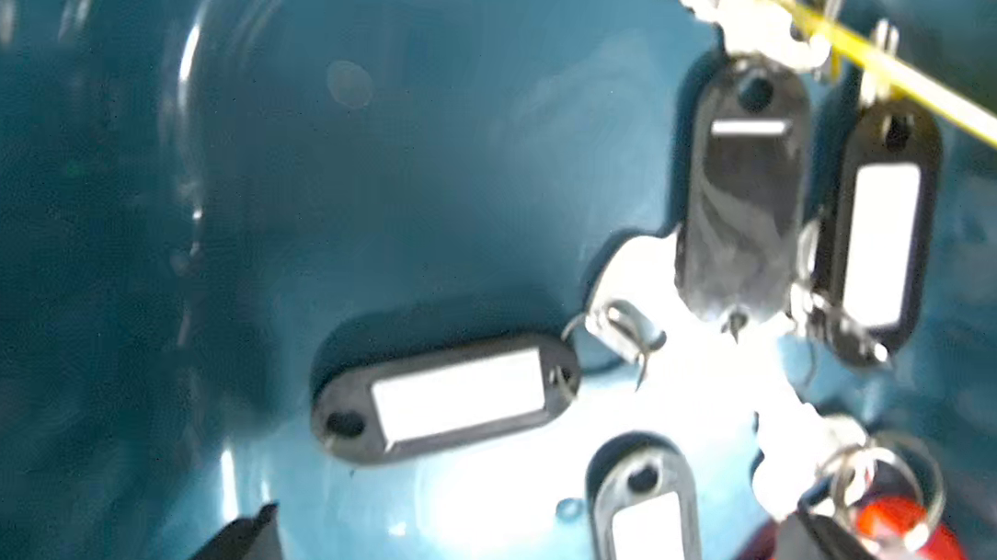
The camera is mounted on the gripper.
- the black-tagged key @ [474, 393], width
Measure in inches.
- 0.7 in
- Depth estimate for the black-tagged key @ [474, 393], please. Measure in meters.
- 0.113 m
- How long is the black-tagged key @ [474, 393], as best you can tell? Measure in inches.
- 2.0 in
